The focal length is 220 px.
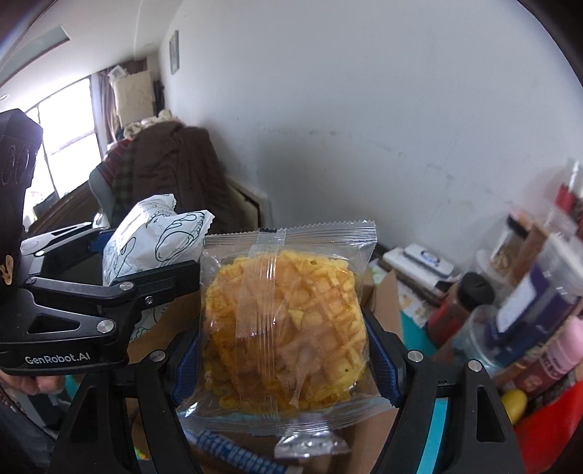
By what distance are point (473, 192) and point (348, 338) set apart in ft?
1.121

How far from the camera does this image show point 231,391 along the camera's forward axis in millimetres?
79

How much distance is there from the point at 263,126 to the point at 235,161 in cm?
31.8

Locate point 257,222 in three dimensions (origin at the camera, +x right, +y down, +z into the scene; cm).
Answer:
(-12.3, -10.7, 90.3)

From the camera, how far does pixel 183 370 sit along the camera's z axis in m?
0.066

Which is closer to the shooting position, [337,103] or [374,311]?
[374,311]

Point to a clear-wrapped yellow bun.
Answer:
(284,328)

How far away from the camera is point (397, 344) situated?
7.8 centimetres

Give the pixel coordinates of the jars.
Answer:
(539, 291)

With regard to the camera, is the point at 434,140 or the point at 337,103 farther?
the point at 337,103

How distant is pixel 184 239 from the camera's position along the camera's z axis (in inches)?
4.06

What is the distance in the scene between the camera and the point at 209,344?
85 mm

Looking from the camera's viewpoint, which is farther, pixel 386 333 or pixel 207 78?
pixel 207 78

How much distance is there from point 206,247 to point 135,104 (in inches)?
116.14

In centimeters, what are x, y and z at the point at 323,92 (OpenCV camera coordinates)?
(8.0, -35.3, 41.4)

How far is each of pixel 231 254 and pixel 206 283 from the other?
19mm

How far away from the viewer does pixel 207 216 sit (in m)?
0.111

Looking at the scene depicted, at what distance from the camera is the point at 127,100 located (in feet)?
5.517

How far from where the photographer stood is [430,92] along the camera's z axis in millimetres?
239
